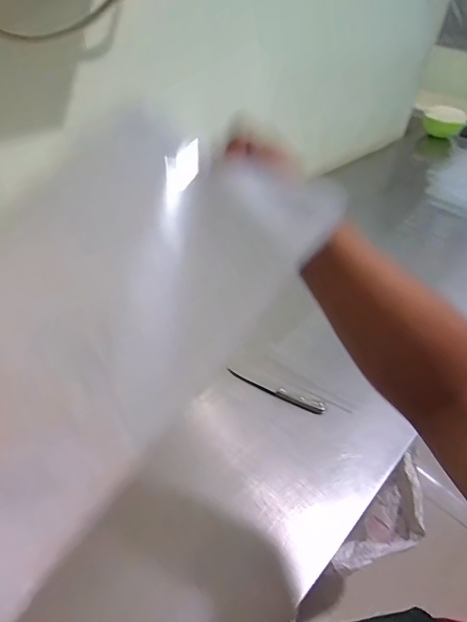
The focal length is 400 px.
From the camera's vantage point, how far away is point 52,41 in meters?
0.650

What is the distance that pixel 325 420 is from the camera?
0.756m

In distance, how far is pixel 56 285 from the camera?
2.666ft

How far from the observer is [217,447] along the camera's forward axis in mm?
694

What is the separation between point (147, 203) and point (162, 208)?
0.103 ft

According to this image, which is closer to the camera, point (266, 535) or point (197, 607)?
point (197, 607)

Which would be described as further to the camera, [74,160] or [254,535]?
[74,160]

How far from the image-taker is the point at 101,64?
2.282ft

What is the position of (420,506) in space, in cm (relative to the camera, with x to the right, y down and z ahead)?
(48.2, 50.4, 103.5)

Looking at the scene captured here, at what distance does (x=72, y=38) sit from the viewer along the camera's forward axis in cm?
66.1

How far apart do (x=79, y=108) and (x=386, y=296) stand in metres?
0.639

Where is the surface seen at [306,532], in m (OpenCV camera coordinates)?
(0.111, 0.341, 0.611)

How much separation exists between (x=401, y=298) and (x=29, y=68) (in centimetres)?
69.2

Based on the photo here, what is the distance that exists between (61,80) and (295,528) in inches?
32.56

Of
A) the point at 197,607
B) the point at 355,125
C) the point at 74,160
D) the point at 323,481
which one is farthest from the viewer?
the point at 355,125

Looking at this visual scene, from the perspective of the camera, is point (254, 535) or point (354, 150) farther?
point (354, 150)

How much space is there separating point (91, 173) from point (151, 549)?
0.644 m

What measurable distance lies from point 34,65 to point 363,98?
1.080 metres

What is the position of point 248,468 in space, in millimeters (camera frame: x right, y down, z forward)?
(26, 264, 667)

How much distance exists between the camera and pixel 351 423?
756 millimetres

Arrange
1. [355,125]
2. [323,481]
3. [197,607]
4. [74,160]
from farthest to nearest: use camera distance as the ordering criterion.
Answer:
[355,125] → [74,160] → [323,481] → [197,607]

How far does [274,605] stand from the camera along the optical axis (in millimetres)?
545

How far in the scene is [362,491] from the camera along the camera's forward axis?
65.1cm
